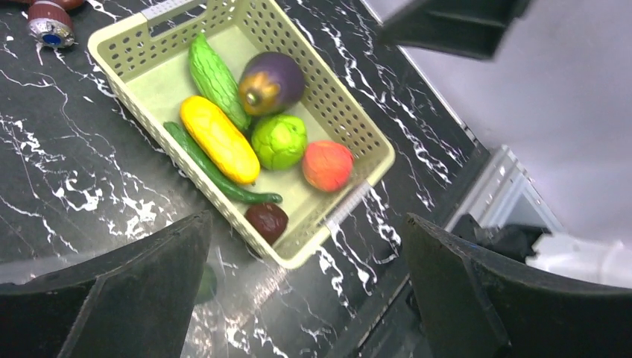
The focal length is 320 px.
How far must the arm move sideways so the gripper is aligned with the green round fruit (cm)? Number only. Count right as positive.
-3.2
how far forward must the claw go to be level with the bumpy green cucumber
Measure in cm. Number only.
25.2
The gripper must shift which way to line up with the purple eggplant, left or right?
left
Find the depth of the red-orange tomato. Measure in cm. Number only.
39.4
